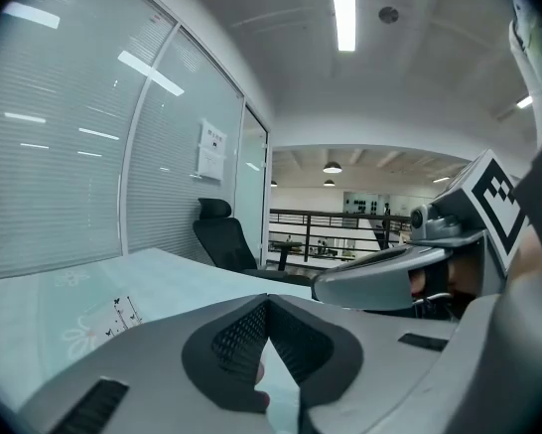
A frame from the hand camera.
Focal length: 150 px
* **distance camera to point (260, 94):** 1.96 m
* **viewer distance to point (266, 153):** 2.53 m
* **depth to point (296, 106):** 2.49 m
